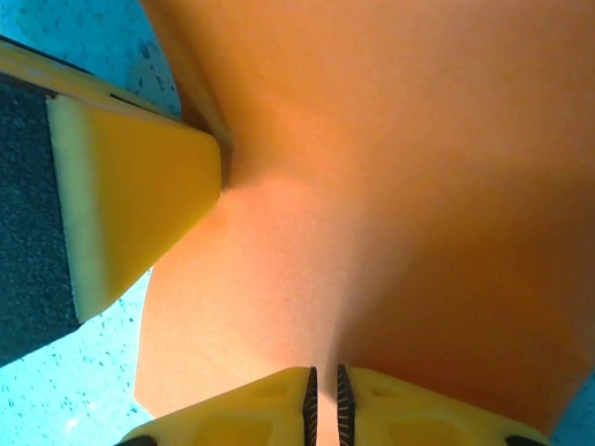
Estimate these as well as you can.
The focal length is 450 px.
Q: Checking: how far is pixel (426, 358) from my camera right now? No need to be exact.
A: 8 centimeters
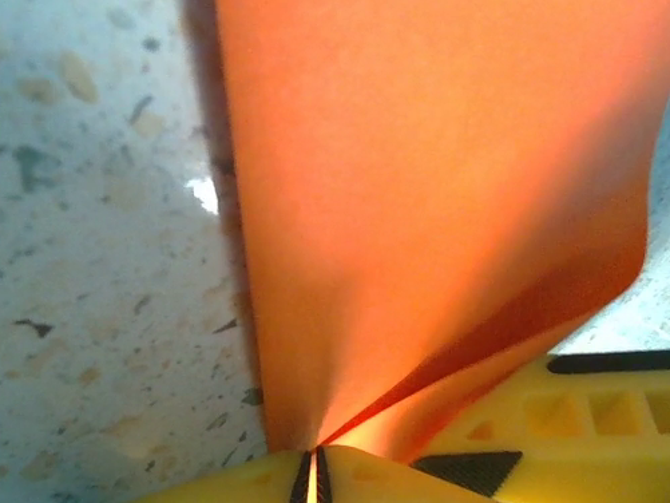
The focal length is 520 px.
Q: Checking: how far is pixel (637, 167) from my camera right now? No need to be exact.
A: 12 centimeters
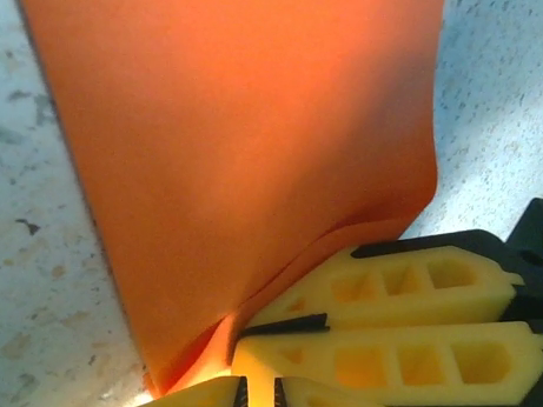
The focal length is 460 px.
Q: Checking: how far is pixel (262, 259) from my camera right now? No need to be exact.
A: 10 centimeters
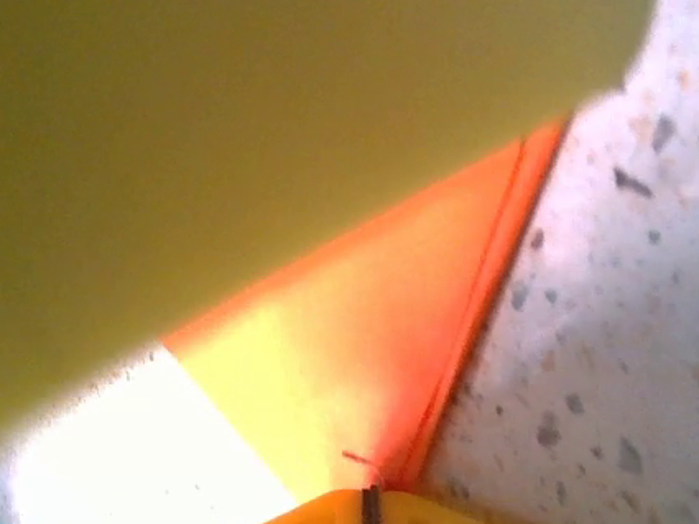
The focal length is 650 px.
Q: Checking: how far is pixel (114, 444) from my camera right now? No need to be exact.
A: 19 centimeters
